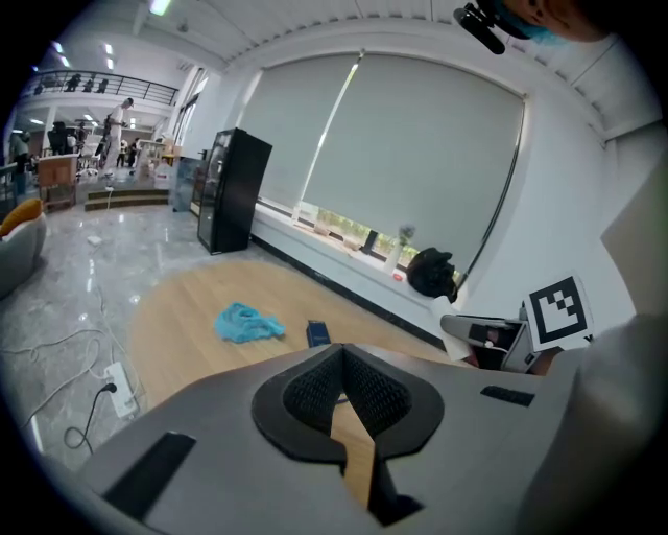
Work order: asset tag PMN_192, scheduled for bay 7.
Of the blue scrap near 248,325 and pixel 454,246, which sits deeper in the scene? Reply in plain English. Between the blue scrap near 248,325 and pixel 454,246, the more distant from the lens is pixel 454,246.
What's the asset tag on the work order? PMN_192
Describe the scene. A gripper with dark, textured jaws is held over a light wooden table with a crumpled blue cloth on it. Behind it are a large window with grey blinds mostly lowered, a tall black cabinet and a shiny grey floor with cables. People and a balcony with a railing can be seen in the far background.
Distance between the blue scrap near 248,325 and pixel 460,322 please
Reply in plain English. The Euclidean distance from the blue scrap near 248,325 to pixel 460,322 measures 33.8 centimeters.
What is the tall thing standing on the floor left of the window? It's a black cabinet that looks like a fridge.
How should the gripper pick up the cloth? Pinch a raised fold near its middle and lift it gently straight up.
